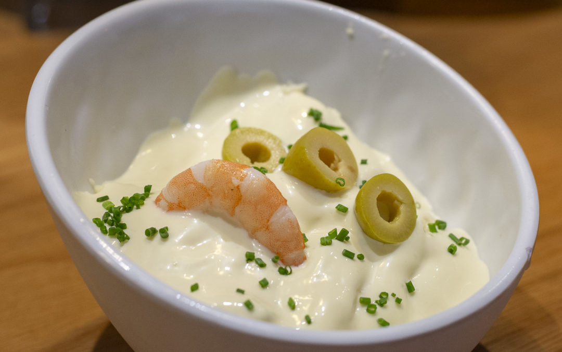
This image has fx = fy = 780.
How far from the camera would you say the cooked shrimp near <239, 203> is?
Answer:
19.7 cm
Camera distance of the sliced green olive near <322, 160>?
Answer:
22.8 cm
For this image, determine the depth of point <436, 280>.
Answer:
20.9 cm
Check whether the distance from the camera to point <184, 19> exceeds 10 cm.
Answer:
Yep
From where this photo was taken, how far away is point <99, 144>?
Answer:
23.2 cm
